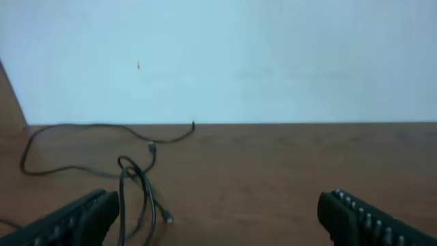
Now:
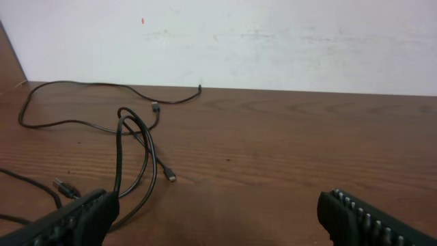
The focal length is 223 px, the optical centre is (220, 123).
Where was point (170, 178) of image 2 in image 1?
[168, 220]
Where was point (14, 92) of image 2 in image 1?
[15, 138]
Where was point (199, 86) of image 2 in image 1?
[193, 123]
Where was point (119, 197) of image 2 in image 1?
[120, 243]
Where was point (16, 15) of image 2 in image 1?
[21, 67]
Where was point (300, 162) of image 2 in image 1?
[289, 197]
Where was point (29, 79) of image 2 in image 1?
[29, 123]
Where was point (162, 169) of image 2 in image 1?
[160, 211]
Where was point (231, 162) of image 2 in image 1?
[225, 201]
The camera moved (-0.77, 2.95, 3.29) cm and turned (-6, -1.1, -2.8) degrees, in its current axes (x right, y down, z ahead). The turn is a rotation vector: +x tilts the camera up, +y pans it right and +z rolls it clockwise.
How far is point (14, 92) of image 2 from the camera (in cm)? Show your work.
Match in image 1: (15, 138)
Lens distortion: small
Without the rotation = (15, 138) rotated by (6, 1.1, 2.8) degrees = (23, 105)
Shift in y = 105 - 92 = 13 px
Pixels from centre = 105 - 123 = -18 px
Depth = (focal length · move down - pixels from centre · move ahead) / shift = (223 · 2.95 - (-18) · 3.29) / 13 = (657.85 - (-59.22)) / 13 = 717.07 / 13 = 55.2 cm
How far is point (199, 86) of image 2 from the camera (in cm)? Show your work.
Match in image 1: (193, 123)
Lens distortion: small
Without the rotation = (193, 123) rotated by (6, 1.1, 2.8) degrees = (198, 98)
Shift in y = 98 - 86 = 12 px
Pixels from centre = 98 - 123 = -25 px
Depth = (focal length · move down - pixels from centre · move ahead) / shift = (223 · 2.95 - (-25) · 3.29) / 12 = (657.85 - (-82.25)) / 12 = 740.1 / 12 = 61.7 cm
